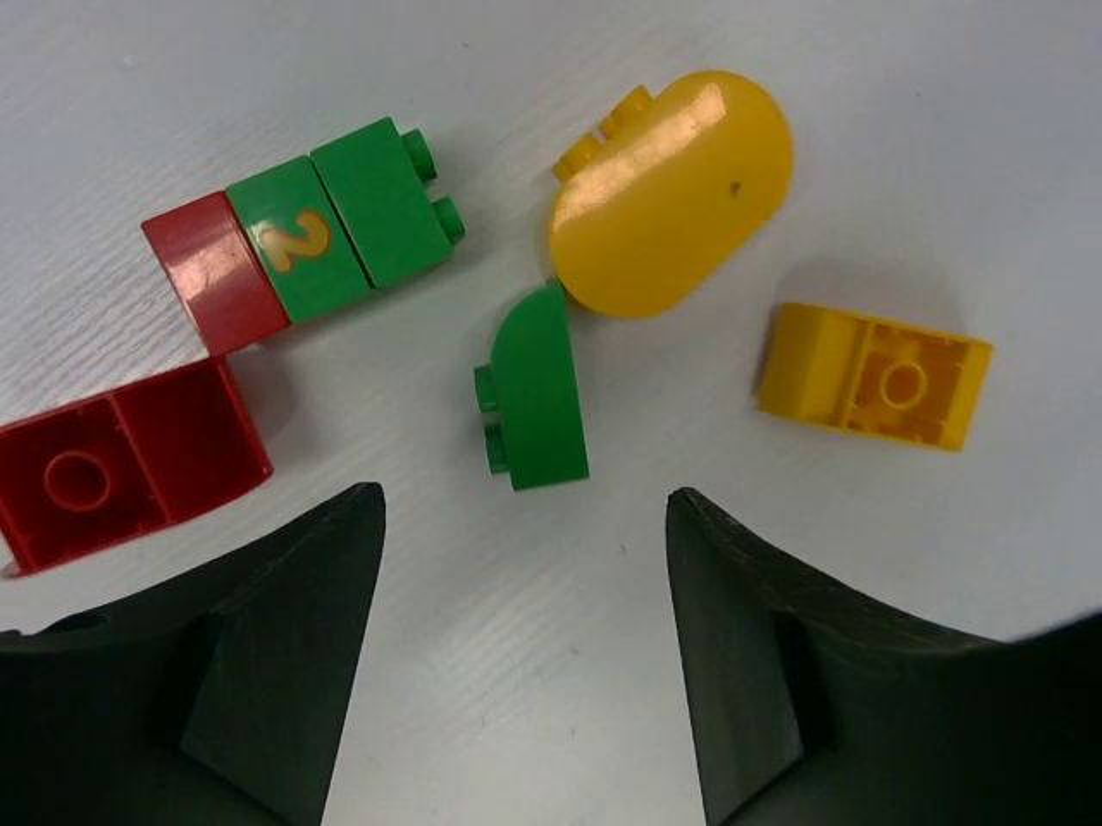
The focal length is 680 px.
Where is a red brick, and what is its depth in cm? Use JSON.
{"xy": [121, 467], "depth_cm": 14.0}
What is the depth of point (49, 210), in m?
0.162
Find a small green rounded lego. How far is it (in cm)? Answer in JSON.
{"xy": [536, 388], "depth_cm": 15.5}
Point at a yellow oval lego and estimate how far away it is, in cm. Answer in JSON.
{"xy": [675, 172], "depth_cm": 14.9}
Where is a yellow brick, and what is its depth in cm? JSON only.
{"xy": [877, 372], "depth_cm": 17.9}
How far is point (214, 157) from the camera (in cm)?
16.4
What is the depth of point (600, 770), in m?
0.216
